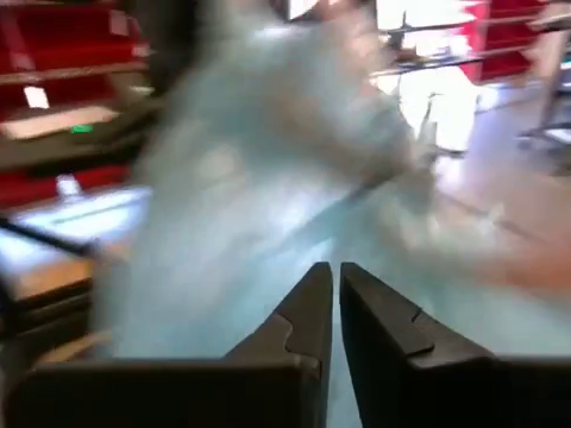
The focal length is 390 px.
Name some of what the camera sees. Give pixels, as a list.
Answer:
- bag (267, 203)

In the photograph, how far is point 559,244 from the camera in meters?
1.995

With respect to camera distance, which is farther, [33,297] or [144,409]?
[33,297]

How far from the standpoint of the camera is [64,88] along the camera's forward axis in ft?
6.901

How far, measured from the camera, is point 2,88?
6.614 ft

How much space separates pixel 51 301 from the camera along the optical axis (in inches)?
28.09

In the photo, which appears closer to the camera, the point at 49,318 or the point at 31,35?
the point at 49,318

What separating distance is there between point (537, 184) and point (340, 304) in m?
3.031

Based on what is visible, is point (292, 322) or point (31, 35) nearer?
point (292, 322)

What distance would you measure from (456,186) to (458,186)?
0.052 ft

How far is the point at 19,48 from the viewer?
198.6 cm

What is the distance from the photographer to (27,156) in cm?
93.2

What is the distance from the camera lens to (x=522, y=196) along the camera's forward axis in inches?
96.63

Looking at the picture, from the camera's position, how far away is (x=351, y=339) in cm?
8.7

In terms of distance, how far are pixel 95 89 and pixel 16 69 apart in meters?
0.366

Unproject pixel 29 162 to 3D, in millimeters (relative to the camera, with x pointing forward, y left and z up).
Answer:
(910, 593, 120)

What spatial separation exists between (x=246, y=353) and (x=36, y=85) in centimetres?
248.8

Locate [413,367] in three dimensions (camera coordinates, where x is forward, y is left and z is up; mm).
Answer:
(55, -19, -22)
